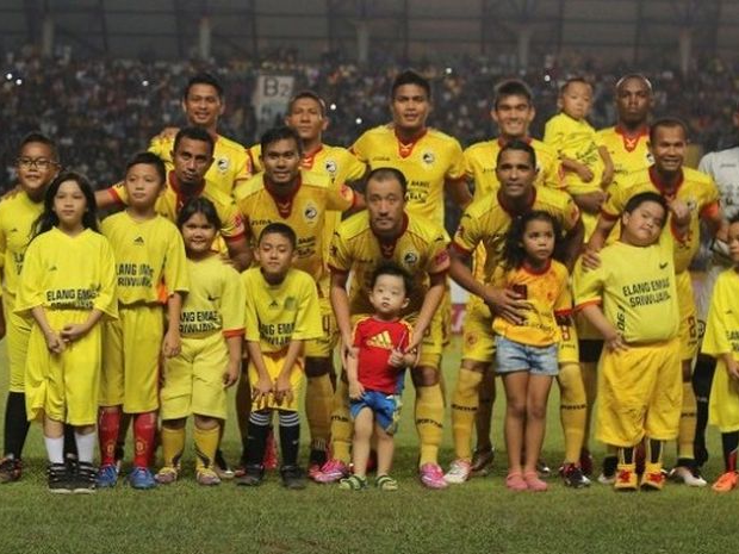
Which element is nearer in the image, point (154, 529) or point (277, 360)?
point (154, 529)

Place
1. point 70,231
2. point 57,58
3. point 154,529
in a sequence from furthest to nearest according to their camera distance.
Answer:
point 57,58, point 70,231, point 154,529

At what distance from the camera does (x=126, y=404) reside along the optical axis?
7.30 meters

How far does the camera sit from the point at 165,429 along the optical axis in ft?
24.3

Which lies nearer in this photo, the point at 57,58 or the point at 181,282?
the point at 181,282

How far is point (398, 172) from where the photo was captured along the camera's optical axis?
7.37 metres

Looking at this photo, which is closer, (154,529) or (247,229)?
(154,529)

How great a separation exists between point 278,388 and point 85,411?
1.14 m

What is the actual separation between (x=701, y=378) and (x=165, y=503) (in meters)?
3.69

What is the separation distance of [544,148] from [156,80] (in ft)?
105

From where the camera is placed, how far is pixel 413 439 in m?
10.3

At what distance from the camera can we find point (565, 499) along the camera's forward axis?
22.8 feet

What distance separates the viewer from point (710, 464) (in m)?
8.72

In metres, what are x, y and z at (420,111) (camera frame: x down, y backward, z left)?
(-1.12, -8.27, -0.34)

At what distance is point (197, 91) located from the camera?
8.35 meters

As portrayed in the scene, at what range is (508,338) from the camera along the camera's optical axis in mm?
7491

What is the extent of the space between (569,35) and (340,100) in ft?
27.1

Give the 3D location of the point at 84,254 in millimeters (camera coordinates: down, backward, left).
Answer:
(-129, -7011, 1630)

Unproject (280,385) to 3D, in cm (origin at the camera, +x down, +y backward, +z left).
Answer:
(65, -733, 53)

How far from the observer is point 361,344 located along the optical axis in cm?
740

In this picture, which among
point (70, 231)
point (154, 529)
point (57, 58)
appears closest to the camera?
point (154, 529)

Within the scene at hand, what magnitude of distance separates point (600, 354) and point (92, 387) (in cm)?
330

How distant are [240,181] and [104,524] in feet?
9.72
